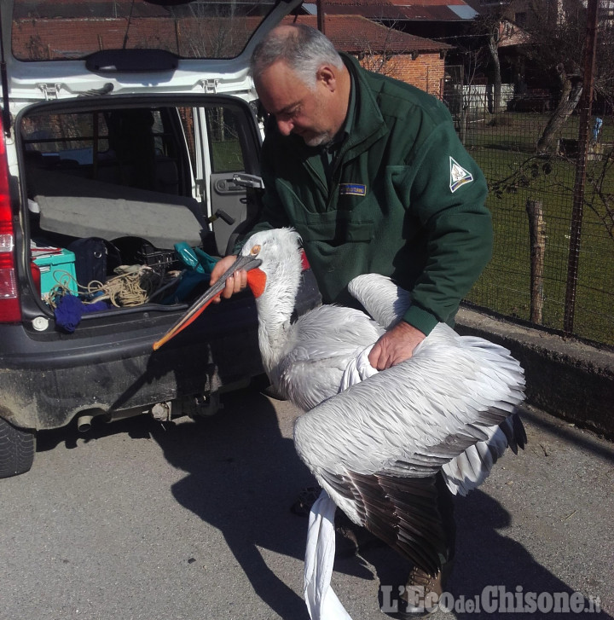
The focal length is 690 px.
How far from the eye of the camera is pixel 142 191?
5.47 m

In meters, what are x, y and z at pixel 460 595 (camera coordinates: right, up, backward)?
(0.70, -1.30, -3.14)

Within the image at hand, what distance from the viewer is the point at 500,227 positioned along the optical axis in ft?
24.8

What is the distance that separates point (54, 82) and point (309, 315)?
1.98m

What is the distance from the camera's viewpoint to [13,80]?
3783 millimetres

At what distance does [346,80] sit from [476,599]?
2368mm

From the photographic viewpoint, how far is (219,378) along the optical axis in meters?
4.11

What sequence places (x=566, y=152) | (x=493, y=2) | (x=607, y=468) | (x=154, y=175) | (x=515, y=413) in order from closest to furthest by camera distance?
(x=515, y=413)
(x=607, y=468)
(x=566, y=152)
(x=154, y=175)
(x=493, y=2)

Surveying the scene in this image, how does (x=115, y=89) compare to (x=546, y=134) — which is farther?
(x=546, y=134)

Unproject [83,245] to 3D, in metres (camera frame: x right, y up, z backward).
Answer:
(-1.52, 0.44, -4.70)

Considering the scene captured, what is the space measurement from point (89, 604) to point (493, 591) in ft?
6.04

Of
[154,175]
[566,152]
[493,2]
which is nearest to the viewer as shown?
[566,152]

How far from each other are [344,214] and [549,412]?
2.42 meters

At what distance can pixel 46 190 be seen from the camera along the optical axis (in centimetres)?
509

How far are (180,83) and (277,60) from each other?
67.9 inches

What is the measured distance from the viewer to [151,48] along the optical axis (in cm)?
436

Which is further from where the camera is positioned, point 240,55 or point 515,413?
point 240,55

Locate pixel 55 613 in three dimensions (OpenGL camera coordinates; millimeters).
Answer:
(-1136, -1368, -3115)

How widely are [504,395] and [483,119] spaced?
387 centimetres

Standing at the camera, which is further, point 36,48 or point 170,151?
point 170,151

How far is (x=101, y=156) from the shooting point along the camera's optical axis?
20.3ft

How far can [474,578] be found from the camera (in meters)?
3.23

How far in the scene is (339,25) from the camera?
47.1ft
